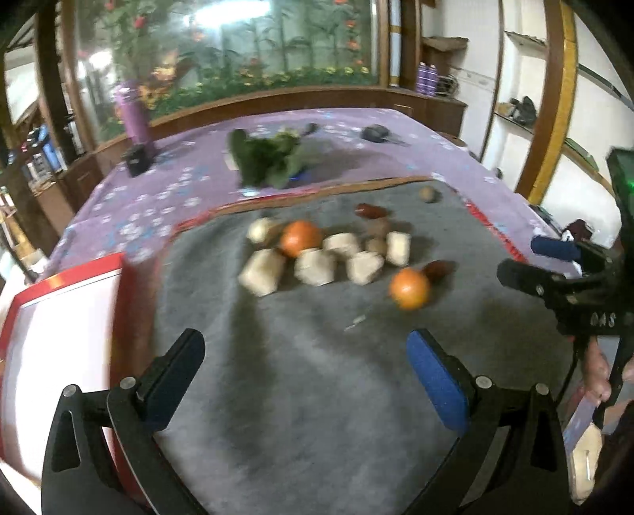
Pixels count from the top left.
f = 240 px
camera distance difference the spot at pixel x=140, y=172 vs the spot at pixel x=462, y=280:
232 mm
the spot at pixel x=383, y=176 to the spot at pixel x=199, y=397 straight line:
354 mm
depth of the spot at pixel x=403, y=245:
204 mm
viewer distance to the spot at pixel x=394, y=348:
165 mm
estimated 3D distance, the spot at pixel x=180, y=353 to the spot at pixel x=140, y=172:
526 mm
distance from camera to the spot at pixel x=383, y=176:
339 mm
